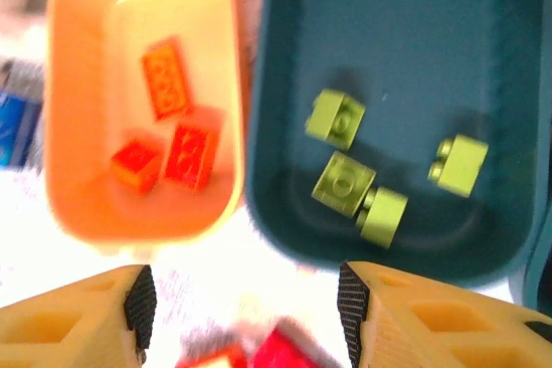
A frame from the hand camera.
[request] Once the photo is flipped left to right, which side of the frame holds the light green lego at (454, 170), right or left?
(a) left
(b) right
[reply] a
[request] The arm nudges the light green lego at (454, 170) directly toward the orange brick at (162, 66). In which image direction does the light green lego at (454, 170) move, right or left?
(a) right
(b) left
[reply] b
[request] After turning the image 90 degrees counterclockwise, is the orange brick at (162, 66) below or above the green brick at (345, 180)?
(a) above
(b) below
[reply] b
